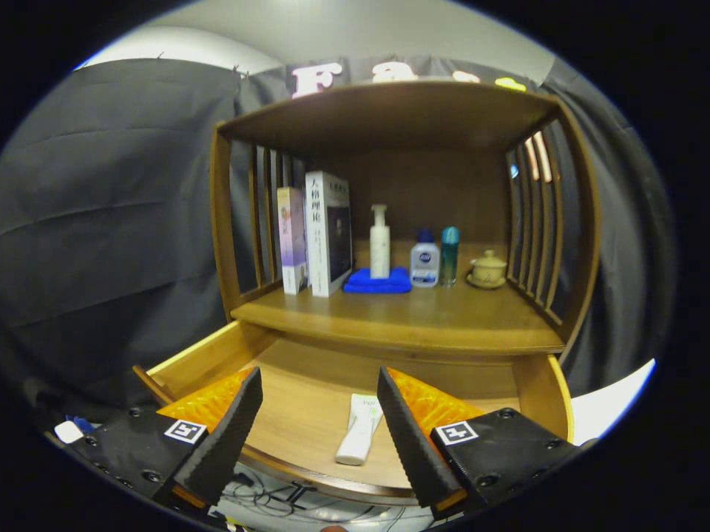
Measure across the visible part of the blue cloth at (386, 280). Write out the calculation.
True size ≈ 12.9 cm
Edge pixels: (347, 280), (409, 280)
Size in pixels = 409 − 347 = 62 px
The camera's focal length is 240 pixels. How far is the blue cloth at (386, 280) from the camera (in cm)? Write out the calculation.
Depth = focal length × true size ÷ size in pixels = 240 × 12.9 ÷ 62 = 49.9 cm
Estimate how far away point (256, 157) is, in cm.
44.4
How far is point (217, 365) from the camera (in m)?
0.358
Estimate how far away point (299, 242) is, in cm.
50.0
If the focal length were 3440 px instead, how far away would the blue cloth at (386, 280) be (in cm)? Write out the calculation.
Depth = focal length × true size ÷ size in pixels = 3440 × 12.9 ÷ 62 = 715.7 cm
